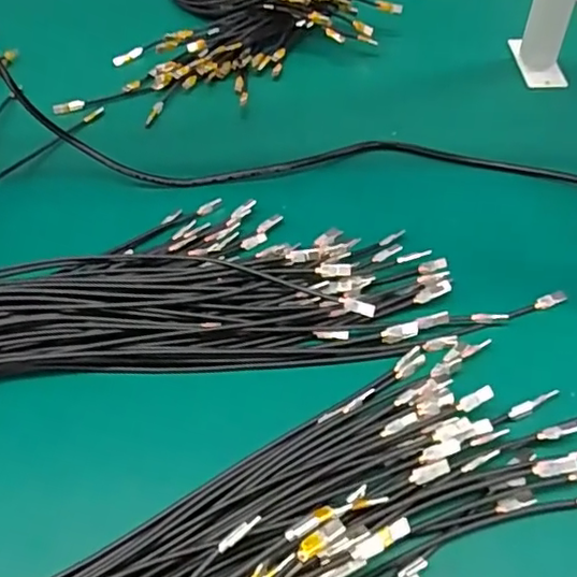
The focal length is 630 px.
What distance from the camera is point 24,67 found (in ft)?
2.795

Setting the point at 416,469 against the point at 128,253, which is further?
the point at 128,253

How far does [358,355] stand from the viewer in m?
0.439

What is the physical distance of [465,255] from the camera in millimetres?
486

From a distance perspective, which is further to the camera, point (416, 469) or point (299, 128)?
point (299, 128)

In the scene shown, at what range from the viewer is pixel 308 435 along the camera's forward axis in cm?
38.0

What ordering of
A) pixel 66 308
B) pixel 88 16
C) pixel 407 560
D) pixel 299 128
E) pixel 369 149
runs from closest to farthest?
pixel 407 560 < pixel 66 308 < pixel 369 149 < pixel 299 128 < pixel 88 16

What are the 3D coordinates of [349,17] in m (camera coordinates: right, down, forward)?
(0.069, -0.307, 0.718)

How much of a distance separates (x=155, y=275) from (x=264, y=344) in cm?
10.6

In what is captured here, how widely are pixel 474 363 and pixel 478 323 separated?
35 millimetres

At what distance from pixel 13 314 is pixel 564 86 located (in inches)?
22.23

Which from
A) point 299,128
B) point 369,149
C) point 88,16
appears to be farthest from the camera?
point 88,16

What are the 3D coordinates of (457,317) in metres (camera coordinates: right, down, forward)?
(0.116, 0.020, 0.443)

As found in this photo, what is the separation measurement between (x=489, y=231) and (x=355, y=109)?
0.761 ft

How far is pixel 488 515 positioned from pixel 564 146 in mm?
386

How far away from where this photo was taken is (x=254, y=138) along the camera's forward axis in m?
0.624

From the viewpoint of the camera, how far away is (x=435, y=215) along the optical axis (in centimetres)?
51.4

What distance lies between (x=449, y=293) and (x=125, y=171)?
0.987 ft

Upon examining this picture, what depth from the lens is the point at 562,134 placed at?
24.11 inches

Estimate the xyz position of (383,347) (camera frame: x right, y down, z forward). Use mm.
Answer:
(64, 40, 435)

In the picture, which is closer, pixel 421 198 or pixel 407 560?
pixel 407 560

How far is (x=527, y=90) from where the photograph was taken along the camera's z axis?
656 mm

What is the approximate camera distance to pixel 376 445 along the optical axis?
37.2cm
